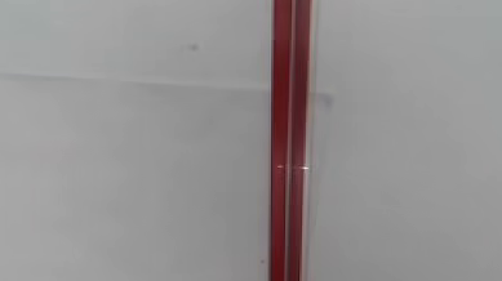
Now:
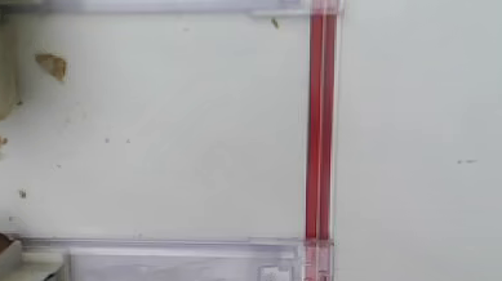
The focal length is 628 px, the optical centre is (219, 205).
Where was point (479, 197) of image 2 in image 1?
out of view
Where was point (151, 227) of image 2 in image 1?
out of view
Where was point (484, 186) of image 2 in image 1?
out of view
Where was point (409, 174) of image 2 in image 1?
out of view
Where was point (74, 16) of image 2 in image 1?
out of view
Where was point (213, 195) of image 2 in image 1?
out of view
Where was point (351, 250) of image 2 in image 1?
out of view
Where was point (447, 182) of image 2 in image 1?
out of view
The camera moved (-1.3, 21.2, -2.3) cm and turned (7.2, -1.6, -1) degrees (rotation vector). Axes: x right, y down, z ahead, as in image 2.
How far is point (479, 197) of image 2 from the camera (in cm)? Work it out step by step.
Same point in image 1: out of view, so can't triangulate
Depth by eye ≈ 26.2 cm
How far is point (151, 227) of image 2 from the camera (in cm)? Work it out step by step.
Same point in image 1: out of view, so can't triangulate
Depth by eye ≈ 27.8 cm
